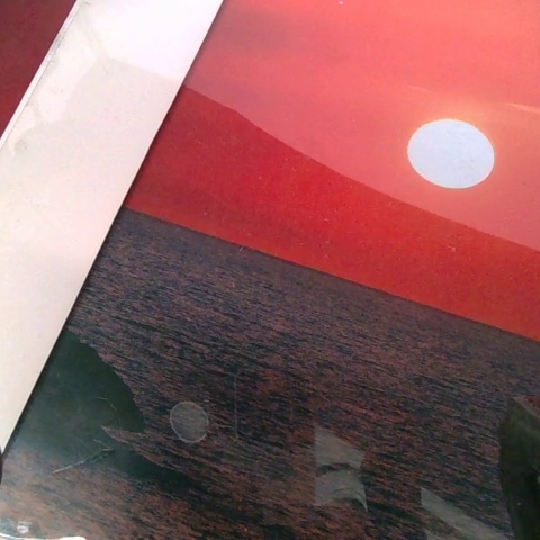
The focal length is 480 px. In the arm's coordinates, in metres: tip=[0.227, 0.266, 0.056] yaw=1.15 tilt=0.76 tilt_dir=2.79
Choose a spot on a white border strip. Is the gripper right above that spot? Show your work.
White border strip: pixel (20, 225)
Where the gripper would land: (241, 442)
Gap right in the picture ≈ -0.072 m
Gap up in the picture ≈ 0.068 m
Picture right, in the arm's axes = (cos(yaw), sin(yaw)) = (cos(1.15), sin(1.15)) = (0.408, 0.913)
Picture up, in the arm's axes = (-sin(yaw), cos(yaw)) = (-0.913, 0.408)
Move = gap right × picture right + gap up × picture up = -0.072 × (0.408, 0.913) + 0.068 × (-0.913, 0.408) = (-0.091, -0.038) m
New position = tip + move = (0.227, 0.266) + (-0.091, -0.038) = (0.136, 0.228) m
Length of the move = √((-0.091)² + (-0.038)²) = 0.099 m
Lined up (within 0.02 m)? 0.099 ≥ 0.02, so no
